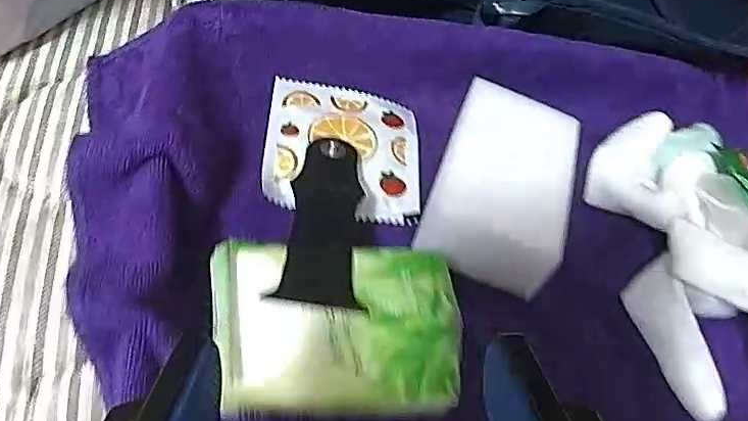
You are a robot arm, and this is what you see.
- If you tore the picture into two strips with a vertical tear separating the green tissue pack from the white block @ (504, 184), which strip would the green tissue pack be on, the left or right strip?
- left
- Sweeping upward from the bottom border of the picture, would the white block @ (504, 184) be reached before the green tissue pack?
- no
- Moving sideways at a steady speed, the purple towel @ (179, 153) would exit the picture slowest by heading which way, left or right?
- right
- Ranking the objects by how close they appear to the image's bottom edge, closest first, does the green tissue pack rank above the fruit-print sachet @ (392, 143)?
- yes
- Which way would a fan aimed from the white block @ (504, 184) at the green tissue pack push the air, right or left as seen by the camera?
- left
